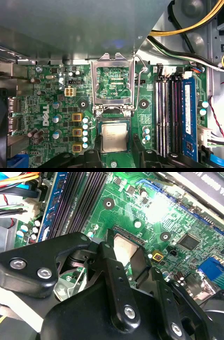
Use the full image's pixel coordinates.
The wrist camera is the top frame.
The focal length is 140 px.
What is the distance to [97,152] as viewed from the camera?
10.7 cm

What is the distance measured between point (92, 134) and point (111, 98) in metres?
0.049

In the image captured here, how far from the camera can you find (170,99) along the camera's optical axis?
0.172 meters

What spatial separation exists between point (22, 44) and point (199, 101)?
0.203 metres

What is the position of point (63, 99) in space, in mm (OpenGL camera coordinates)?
(-60, -17, -169)

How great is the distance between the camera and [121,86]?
173mm

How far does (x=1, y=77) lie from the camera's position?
0.143 metres

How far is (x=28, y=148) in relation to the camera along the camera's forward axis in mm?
169

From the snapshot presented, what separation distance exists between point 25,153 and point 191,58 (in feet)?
0.772

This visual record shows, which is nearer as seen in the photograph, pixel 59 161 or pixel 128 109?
pixel 59 161

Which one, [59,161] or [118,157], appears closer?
[59,161]

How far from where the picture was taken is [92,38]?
4.28 inches

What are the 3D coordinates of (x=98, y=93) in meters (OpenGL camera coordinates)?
(-0.017, -0.009, -0.173)

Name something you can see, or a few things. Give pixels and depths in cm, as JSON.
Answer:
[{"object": "cpu", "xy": [114, 137], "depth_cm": 16.0}, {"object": "raised lid", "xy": [112, 82], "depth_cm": 17.4}]

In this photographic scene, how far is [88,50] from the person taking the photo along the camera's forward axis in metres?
0.143

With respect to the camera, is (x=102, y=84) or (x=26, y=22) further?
(x=102, y=84)

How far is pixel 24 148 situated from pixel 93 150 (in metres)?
0.102

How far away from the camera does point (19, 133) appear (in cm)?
17.0
